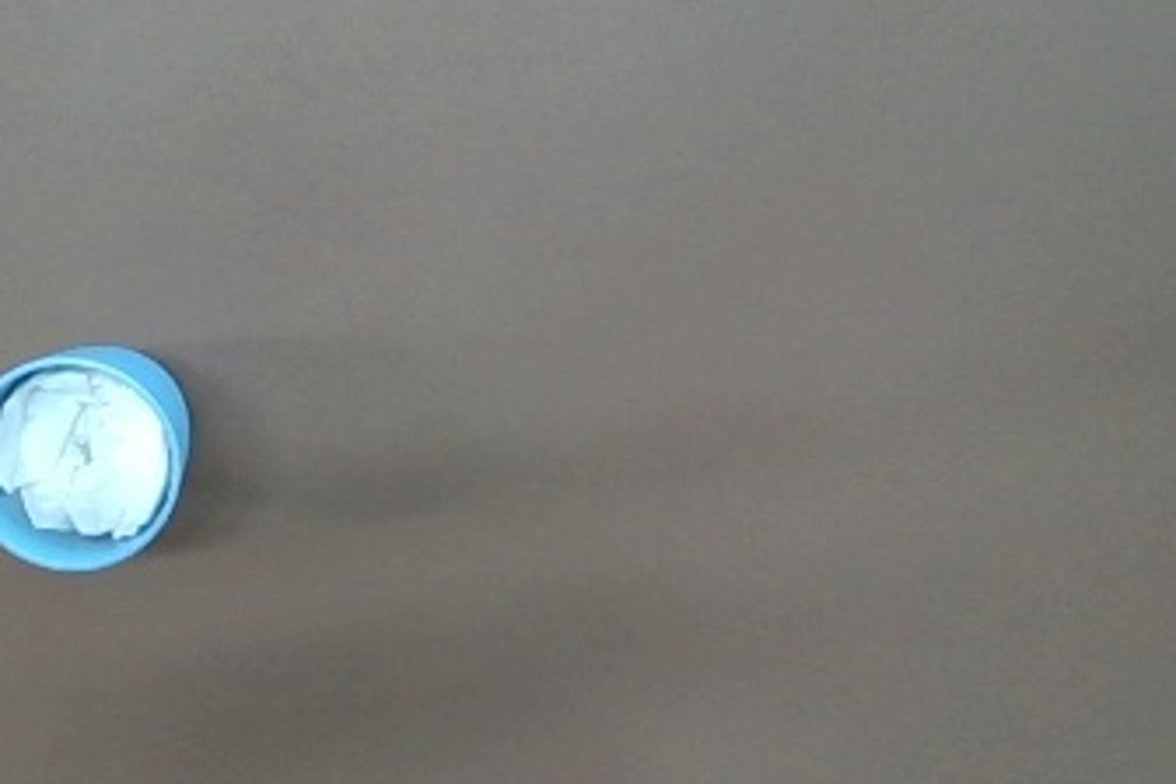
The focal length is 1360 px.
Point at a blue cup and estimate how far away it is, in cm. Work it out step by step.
Position in the image: (61, 551)
Edge pixels: (73, 351), (73, 572)
Size in the image = 572 − 351 = 221 px
True size ≈ 8.1 cm
Depth = focal length × true size / size in the image = 1360 × 8.1 / 221 = 49.8 cm
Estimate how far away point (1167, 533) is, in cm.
61.1
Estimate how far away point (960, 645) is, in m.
0.619
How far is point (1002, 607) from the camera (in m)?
0.616
